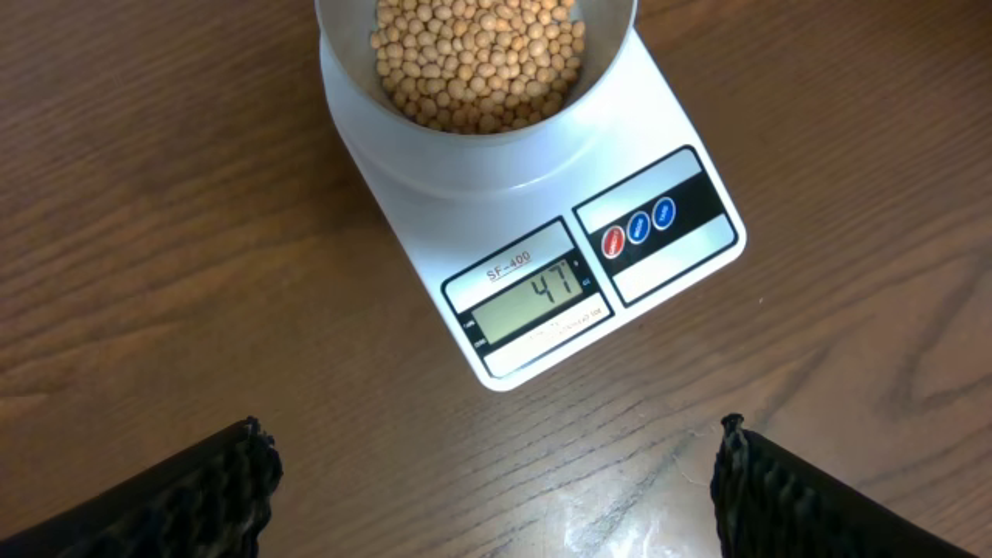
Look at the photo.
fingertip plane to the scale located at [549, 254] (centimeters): 15.3
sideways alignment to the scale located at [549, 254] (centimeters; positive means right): 2.4
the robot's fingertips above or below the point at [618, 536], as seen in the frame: above
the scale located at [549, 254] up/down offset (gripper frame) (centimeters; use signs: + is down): 2.4
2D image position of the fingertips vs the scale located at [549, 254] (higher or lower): lower
